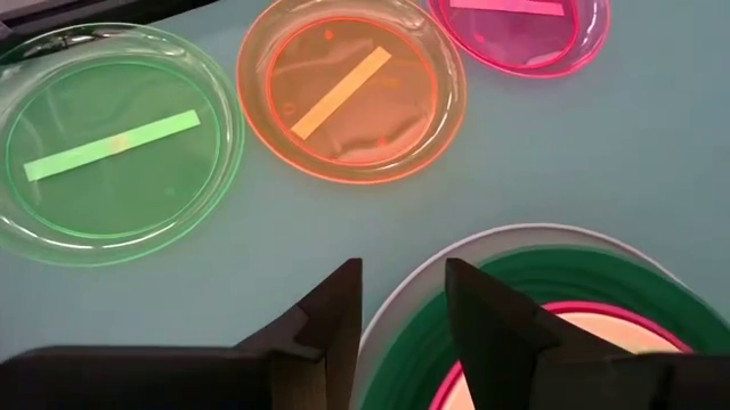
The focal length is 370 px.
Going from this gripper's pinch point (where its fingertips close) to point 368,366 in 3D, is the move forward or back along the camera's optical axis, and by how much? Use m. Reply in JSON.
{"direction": "forward", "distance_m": 0.080}

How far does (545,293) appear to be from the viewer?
208 mm

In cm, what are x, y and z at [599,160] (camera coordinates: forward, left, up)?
(27.0, -17.0, 3.6)

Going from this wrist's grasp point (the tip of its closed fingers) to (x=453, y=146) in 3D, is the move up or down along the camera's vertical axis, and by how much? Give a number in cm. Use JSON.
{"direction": "up", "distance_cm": 6.2}

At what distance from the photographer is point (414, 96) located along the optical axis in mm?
260

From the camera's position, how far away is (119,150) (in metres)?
0.222

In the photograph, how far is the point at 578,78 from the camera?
11.32 inches

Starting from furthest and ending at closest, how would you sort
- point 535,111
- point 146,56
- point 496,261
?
point 535,111, point 146,56, point 496,261

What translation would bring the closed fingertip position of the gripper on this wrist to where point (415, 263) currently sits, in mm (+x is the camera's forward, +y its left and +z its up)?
(121, -19, -15)

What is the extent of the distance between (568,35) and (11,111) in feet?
1.286

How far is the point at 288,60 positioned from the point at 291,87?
0.020m

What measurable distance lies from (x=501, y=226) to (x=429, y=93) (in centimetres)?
10.5

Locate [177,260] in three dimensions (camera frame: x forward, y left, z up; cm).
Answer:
(21.2, 11.0, -3.0)

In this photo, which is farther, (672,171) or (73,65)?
(672,171)

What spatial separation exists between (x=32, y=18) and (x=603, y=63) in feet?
1.342

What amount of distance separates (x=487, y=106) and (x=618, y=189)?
0.113m

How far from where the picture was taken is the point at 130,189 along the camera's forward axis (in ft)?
0.713

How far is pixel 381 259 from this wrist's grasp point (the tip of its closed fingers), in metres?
0.119

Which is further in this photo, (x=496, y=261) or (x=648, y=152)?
(x=648, y=152)

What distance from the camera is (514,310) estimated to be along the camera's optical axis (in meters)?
0.072

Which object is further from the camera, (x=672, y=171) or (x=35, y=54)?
(x=672, y=171)

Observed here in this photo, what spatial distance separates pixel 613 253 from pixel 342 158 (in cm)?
17.3

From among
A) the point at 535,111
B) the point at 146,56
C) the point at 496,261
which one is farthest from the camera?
the point at 535,111

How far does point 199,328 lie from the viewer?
0.204 m

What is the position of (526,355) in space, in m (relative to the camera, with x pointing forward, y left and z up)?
(0.061, -0.026, -0.025)

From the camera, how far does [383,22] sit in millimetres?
268

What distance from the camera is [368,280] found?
224 millimetres
